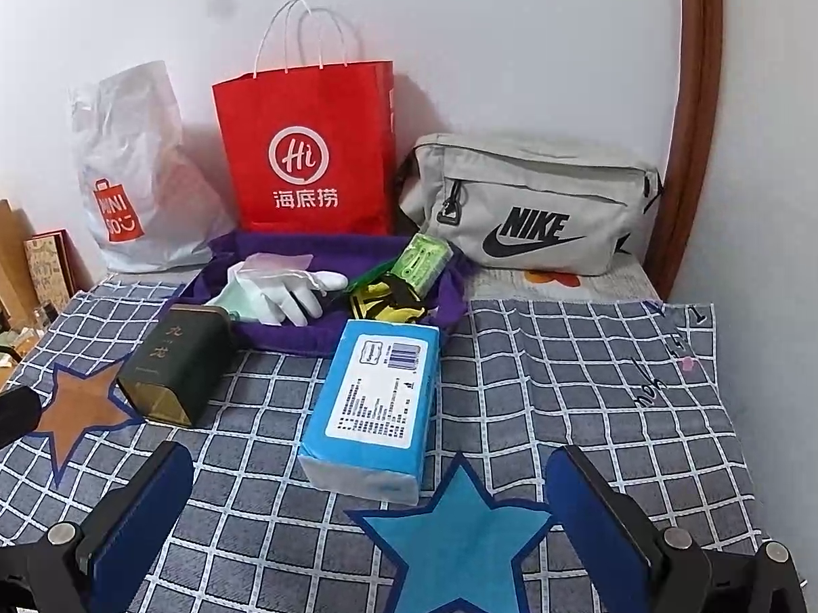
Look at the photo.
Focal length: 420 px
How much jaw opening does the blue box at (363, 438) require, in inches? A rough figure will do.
4
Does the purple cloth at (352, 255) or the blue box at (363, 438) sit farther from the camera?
purple cloth
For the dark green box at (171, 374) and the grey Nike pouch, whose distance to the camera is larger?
grey Nike pouch
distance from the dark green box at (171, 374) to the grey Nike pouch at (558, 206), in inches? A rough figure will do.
20
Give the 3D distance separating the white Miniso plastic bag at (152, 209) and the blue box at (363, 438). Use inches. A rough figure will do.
18
